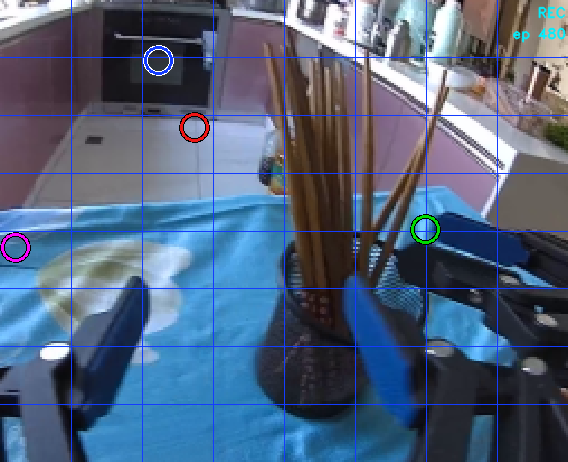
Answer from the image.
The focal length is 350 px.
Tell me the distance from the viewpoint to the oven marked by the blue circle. roughly 194.0 centimeters
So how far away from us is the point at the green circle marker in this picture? roughly 41.6 centimeters
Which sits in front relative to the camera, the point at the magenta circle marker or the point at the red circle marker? the point at the magenta circle marker
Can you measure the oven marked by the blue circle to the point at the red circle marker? roughly 51.2 centimeters
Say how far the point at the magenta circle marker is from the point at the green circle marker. roughly 44.5 centimeters
